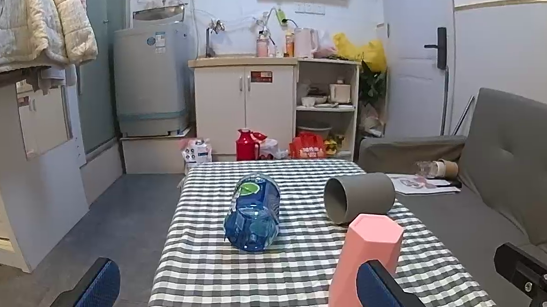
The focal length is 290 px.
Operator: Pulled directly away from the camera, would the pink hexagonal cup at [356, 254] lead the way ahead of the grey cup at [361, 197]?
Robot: no
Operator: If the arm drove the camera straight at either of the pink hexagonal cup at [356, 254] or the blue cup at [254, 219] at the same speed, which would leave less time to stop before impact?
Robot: the pink hexagonal cup
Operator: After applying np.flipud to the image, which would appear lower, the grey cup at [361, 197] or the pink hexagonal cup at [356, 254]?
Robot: the grey cup
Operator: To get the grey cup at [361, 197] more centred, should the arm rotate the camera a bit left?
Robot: no
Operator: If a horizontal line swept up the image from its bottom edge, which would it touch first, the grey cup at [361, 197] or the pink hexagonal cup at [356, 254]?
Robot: the pink hexagonal cup
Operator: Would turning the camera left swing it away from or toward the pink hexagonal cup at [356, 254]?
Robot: away from
